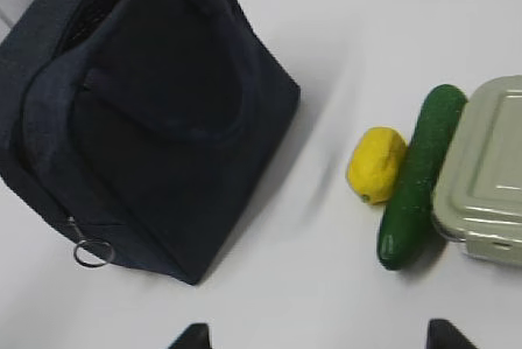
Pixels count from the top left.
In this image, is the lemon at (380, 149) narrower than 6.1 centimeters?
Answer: Yep
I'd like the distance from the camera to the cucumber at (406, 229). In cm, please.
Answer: 39.5 centimeters
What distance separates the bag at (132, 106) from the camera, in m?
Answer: 0.390 meters
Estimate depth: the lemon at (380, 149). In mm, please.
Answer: 439 millimeters
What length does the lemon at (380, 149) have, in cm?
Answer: 6.0 centimeters
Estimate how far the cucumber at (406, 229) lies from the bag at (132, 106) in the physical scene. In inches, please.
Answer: 8.1 inches
